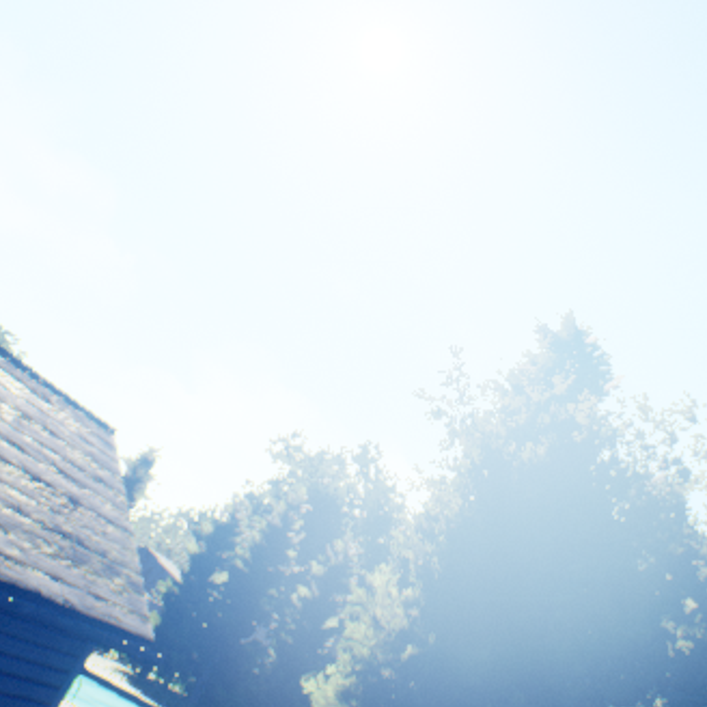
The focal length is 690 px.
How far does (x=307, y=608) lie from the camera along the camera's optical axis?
45315 millimetres

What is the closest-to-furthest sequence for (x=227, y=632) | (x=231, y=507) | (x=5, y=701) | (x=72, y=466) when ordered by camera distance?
(x=5, y=701) < (x=72, y=466) < (x=227, y=632) < (x=231, y=507)

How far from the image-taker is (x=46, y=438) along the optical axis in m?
9.86

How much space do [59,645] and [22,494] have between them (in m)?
1.72

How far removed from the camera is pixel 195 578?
5095 centimetres

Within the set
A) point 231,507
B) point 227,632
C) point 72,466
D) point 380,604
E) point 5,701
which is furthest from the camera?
point 231,507

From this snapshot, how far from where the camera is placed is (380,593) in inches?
1180

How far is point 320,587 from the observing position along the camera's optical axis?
148 feet

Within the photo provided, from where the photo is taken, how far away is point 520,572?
2910 centimetres

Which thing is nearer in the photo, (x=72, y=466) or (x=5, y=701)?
(x=5, y=701)

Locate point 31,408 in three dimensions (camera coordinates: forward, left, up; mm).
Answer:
(9959, 4091, -686)

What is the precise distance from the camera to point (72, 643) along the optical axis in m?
8.71

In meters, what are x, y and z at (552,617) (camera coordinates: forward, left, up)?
(30.56, -9.12, -11.76)

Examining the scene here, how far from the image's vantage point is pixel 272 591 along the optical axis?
1937 inches

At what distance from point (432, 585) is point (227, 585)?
2084 cm

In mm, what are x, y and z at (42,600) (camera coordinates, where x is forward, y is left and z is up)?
(8023, 3125, -2543)

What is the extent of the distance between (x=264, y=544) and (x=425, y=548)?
1755 cm

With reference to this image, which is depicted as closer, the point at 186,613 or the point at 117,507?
the point at 117,507

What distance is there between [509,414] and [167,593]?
27.5 meters

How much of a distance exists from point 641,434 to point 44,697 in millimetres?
21484

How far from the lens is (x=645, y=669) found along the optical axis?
5015 cm

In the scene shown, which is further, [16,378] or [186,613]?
[186,613]

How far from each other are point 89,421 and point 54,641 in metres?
3.56
